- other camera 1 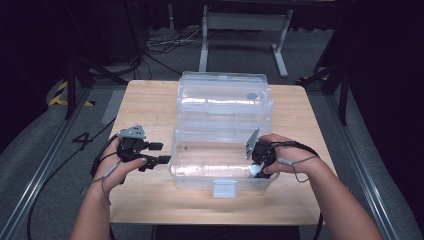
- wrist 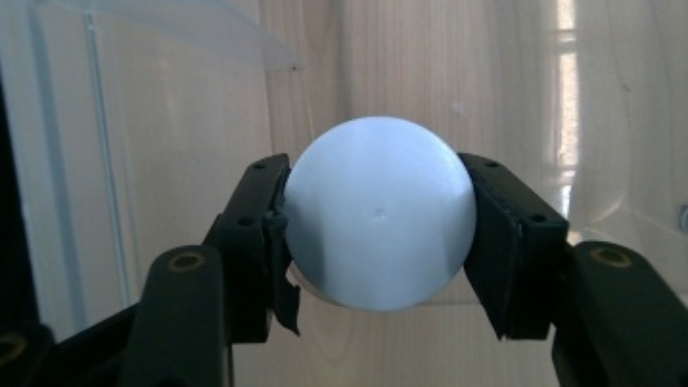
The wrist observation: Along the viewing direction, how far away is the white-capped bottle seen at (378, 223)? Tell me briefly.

8.1 centimetres, roughly.

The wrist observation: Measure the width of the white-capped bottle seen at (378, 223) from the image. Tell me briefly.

The white-capped bottle seen at (378, 223): about 3.8 centimetres.

